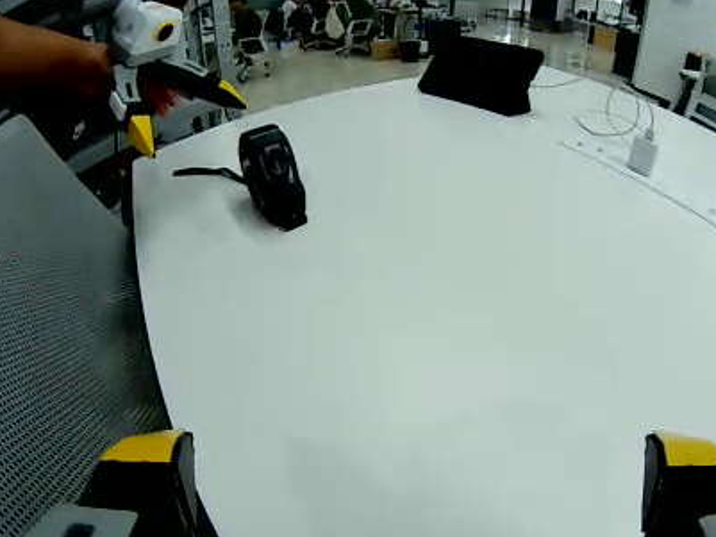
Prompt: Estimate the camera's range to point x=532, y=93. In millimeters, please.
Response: 714 millimeters

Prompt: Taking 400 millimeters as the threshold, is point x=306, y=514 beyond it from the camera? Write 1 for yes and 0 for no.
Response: 0

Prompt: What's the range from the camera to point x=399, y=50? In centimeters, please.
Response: 432.7 centimeters

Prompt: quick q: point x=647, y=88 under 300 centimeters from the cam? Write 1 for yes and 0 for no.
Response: 0

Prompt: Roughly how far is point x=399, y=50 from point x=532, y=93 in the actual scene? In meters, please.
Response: 4.358 meters

